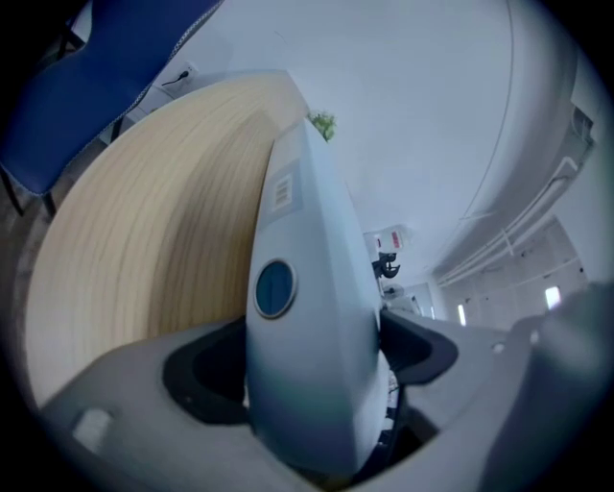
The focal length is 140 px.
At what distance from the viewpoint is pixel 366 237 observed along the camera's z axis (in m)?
1.662

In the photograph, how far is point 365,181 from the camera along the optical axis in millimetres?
1010

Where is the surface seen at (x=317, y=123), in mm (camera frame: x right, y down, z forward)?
(25, -519, 510)

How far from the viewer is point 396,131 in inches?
25.81

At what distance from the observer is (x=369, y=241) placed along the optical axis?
165.1cm

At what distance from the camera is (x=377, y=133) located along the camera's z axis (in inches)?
26.85

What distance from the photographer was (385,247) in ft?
5.270

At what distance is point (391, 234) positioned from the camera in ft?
5.211

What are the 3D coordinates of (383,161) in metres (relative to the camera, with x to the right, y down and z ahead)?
(0.496, -0.572, 0.855)

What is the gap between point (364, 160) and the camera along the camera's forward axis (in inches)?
33.84

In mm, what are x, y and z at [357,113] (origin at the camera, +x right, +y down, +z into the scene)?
(247, -703, 597)

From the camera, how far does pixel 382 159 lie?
837mm
